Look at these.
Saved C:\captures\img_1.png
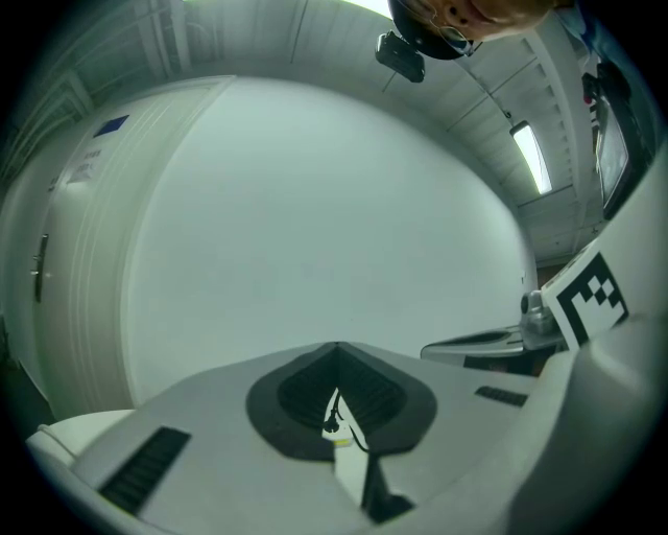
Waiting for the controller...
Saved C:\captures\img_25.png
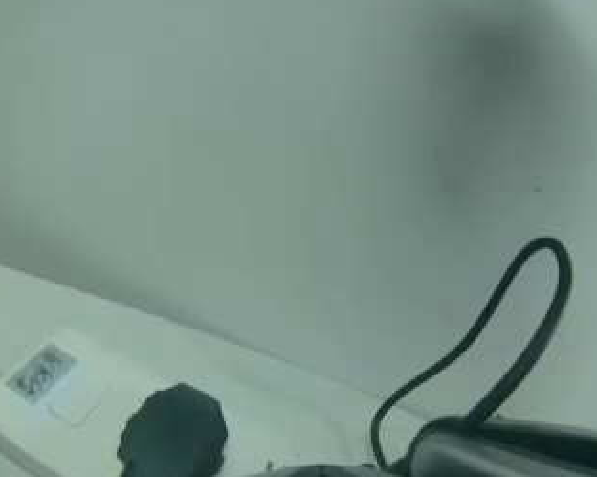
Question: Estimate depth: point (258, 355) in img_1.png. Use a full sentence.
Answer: Measured from the camera, point (258, 355) in img_1.png is 323mm away.

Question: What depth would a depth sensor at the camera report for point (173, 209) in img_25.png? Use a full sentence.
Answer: The distance from the camera to point (173, 209) in img_25.png is 191mm.

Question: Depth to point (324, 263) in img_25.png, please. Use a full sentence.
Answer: The depth of point (324, 263) in img_25.png is 205mm.

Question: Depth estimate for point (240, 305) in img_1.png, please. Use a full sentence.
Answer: Point (240, 305) in img_1.png is at a depth of 327mm.

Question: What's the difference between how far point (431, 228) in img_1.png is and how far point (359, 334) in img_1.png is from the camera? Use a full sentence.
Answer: Point (431, 228) in img_1.png is more remote from the camera than point (359, 334) in img_1.png by 170mm.

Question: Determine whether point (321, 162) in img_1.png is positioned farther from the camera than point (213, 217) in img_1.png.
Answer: Yes.

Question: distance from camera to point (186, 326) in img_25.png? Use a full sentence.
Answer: Along the camera's viewing axis, point (186, 326) in img_25.png is 203mm out.

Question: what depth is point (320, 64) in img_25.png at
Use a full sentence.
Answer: By my estimate, point (320, 64) in img_25.png is 180mm from the camera.

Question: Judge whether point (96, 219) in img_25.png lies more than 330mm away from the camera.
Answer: No.

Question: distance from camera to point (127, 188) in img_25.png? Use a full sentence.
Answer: Relative to the camera, point (127, 188) in img_25.png sits at a depth of 186mm.

